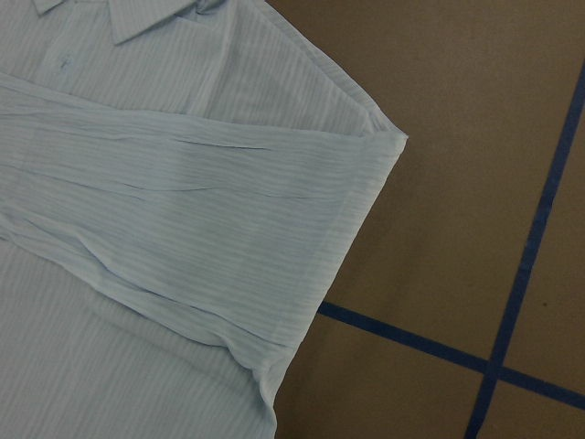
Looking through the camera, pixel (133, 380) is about 299 mm away.
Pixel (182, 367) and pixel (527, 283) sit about 256 mm from each other.
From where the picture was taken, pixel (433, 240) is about 311 mm away.
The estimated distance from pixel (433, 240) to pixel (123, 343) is 236 mm.
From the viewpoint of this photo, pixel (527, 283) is 306 mm away.
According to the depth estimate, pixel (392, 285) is 308 mm from the camera.
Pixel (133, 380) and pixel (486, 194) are 289 mm apart.
